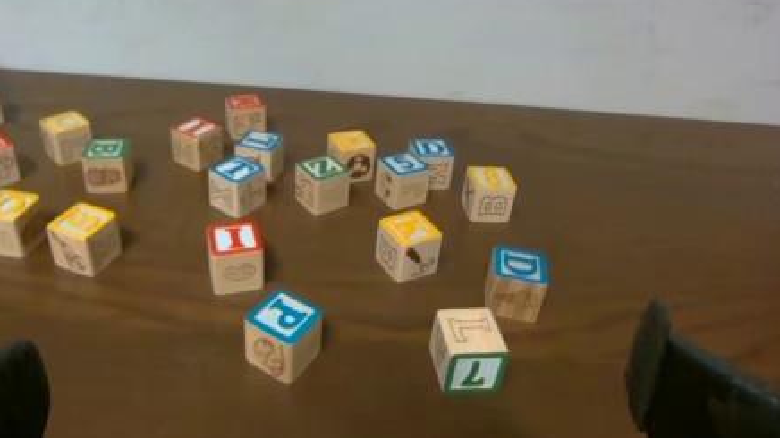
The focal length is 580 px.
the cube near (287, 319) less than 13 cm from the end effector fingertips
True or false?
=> False.
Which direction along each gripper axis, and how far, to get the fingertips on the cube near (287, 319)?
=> Left: 2.5 cm, down: 11.3 cm, forward: 16.5 cm.
